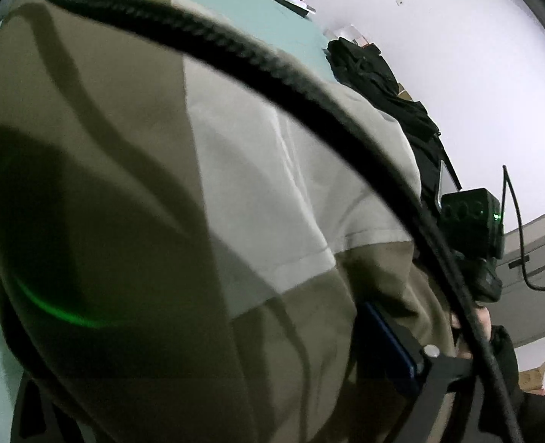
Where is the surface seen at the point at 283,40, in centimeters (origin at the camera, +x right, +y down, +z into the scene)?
(3.2, -43.7, 44.0)

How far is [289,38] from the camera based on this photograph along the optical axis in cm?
47.9

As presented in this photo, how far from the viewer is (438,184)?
0.464 m

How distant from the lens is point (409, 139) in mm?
487

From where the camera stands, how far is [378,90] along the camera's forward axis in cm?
50.4

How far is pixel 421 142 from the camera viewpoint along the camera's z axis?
48.9 cm

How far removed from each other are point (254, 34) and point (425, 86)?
243.3cm

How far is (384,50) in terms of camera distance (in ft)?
5.902

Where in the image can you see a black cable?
[302, 87]

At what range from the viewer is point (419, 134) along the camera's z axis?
497 millimetres

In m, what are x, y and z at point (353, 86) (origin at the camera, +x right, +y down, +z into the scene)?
(0.209, -0.342, 0.498)

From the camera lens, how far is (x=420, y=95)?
6.097 ft
